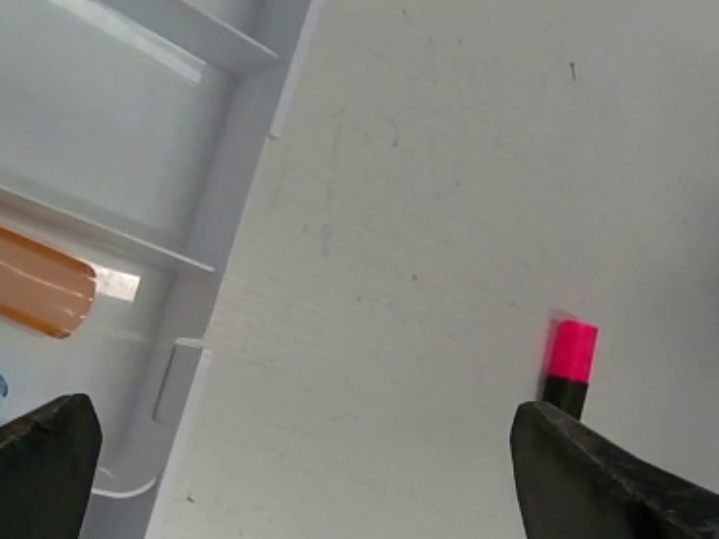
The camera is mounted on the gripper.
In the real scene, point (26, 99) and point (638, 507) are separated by 23.1 cm, point to point.
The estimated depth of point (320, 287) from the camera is 33.1 cm.
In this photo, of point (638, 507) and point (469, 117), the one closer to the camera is point (638, 507).
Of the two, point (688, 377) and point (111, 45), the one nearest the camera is point (111, 45).
